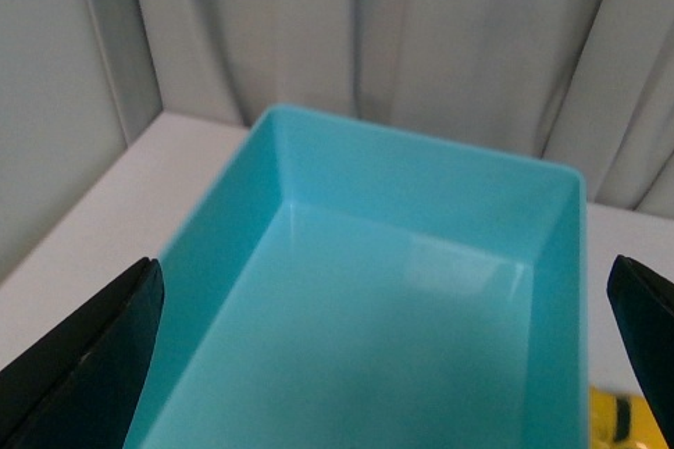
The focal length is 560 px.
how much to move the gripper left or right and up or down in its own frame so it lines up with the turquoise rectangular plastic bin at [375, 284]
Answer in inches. right 1.1in, then down 9.3in
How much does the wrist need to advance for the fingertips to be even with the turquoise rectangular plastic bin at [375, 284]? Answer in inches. 9.4in
